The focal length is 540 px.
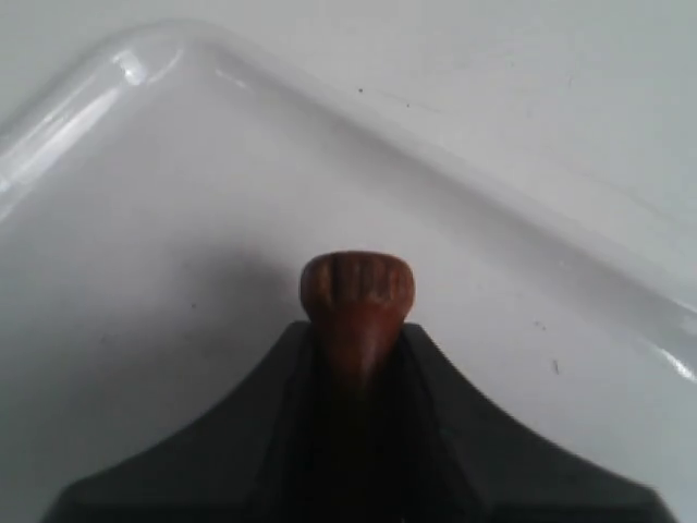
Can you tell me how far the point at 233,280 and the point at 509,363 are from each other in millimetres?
80

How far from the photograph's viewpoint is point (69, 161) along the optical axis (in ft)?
0.540

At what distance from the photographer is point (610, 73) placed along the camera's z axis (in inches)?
7.32

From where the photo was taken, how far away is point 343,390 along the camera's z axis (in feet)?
0.281

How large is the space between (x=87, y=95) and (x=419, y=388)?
14.5 cm

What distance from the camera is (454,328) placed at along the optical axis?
15.0 centimetres

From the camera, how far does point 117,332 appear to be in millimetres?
146

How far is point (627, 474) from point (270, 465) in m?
0.115

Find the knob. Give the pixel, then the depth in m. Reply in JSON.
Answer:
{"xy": [357, 283], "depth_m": 0.101}

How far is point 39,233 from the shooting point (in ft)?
0.512

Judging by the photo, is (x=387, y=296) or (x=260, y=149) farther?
(x=260, y=149)

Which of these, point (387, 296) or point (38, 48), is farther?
point (38, 48)

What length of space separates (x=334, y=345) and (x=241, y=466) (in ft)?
0.133

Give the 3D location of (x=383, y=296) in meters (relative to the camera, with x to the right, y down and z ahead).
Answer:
(0.007, 0.011, 0.102)

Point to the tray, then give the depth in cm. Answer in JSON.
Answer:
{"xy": [163, 165], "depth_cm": 16.7}

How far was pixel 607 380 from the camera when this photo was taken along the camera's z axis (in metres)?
0.146

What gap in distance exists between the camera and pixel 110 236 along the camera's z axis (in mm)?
157

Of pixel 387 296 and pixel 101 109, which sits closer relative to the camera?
pixel 387 296

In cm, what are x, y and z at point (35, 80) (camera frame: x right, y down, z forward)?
(-10.2, -5.2, 17.7)
